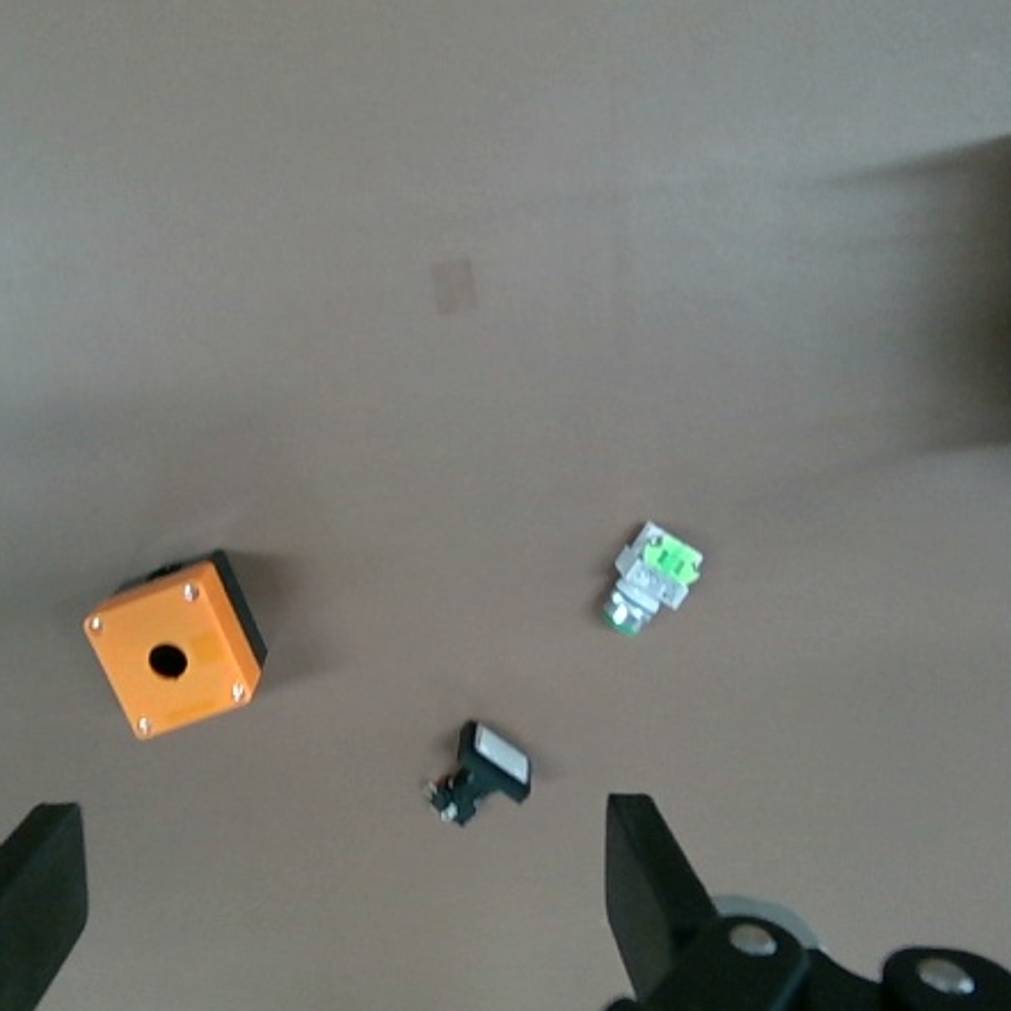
Looking at the picture, what's the actual width of the orange box at [177, 643]?

approximately 85 mm

